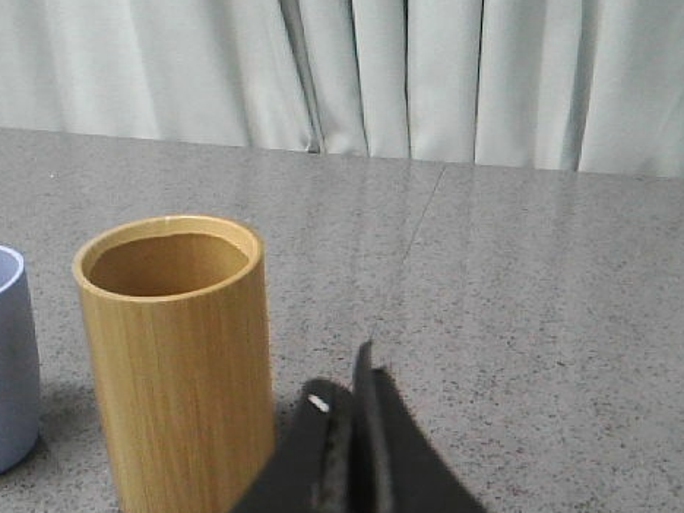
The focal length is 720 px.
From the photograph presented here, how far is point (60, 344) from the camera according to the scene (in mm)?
488

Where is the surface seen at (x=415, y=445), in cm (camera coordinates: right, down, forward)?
(0.9, 2.3, 9.1)

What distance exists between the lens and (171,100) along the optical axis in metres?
0.858

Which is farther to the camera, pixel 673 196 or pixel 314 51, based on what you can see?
pixel 314 51

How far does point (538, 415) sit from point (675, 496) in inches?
3.13

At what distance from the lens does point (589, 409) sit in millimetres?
420

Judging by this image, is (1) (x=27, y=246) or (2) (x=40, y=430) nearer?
(2) (x=40, y=430)

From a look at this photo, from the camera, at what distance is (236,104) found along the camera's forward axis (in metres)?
0.844

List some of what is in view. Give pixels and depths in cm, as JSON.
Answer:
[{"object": "bamboo holder", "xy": [177, 369], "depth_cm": 29.8}]

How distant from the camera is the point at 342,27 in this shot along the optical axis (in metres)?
0.761

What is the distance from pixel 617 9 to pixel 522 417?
1.480ft

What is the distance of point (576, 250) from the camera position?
601 millimetres

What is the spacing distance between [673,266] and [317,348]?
11.68 inches

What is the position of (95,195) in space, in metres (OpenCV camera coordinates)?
(-0.248, -0.062, 0.725)

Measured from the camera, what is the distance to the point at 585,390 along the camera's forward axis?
43.5 cm

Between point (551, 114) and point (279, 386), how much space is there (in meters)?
0.466

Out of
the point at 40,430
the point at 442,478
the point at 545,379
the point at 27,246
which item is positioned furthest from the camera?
the point at 27,246

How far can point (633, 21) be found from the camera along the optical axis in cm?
68.6
